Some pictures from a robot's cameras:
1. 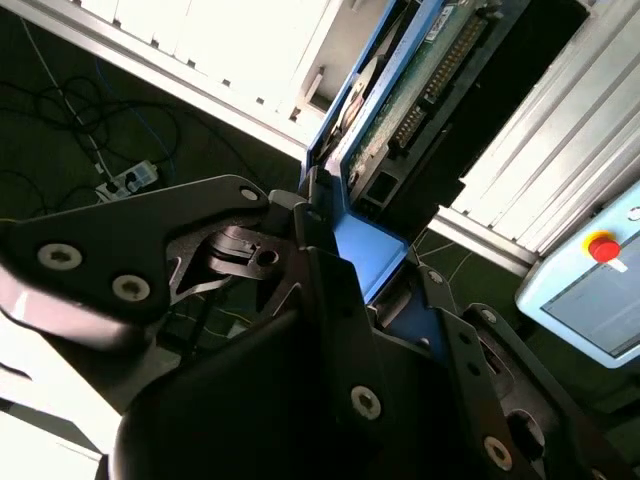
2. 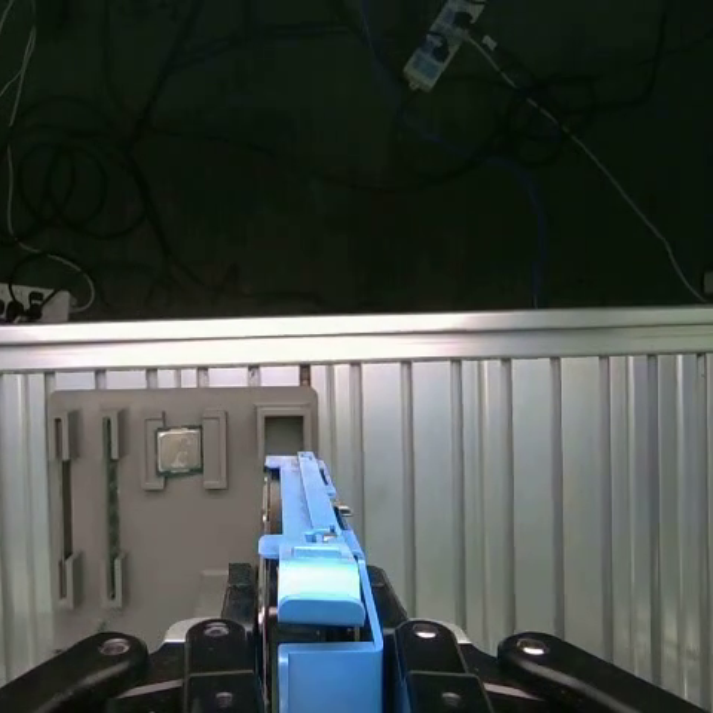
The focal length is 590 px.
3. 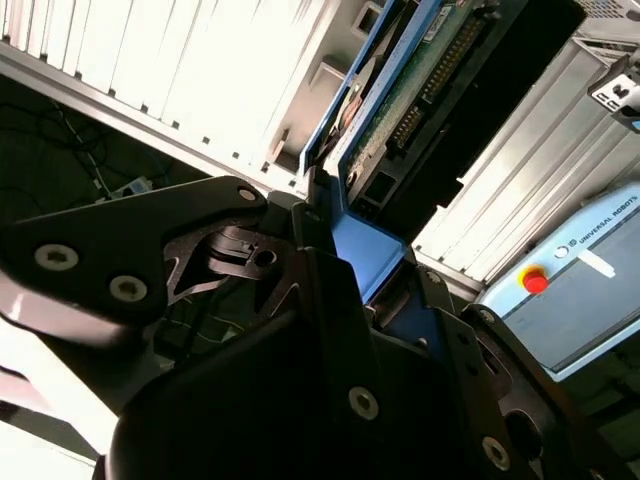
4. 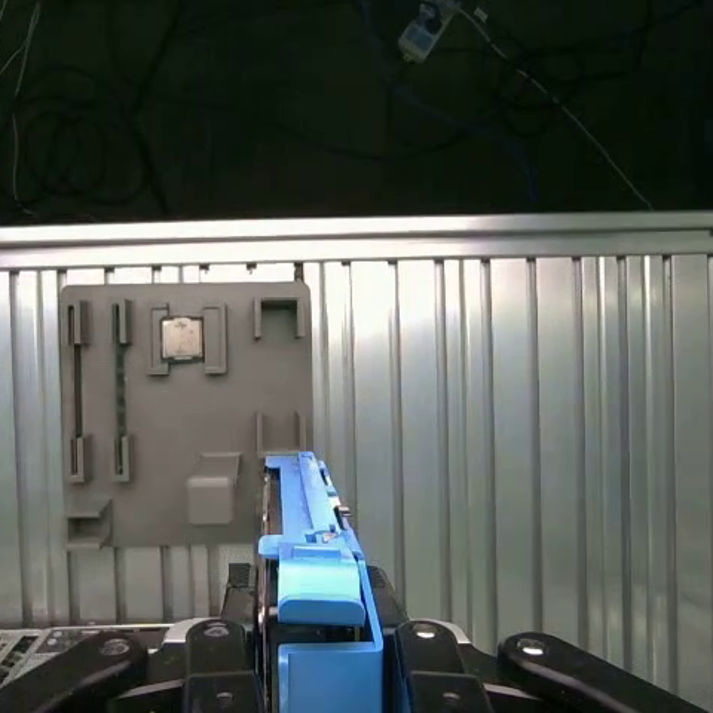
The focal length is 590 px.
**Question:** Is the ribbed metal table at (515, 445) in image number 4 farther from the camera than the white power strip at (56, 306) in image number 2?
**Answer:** No

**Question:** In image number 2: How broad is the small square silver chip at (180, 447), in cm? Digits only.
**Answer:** 3.3

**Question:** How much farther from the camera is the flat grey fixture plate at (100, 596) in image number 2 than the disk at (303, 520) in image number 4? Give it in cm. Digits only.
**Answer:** 28.3

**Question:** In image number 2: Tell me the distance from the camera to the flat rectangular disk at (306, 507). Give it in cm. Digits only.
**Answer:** 17.8

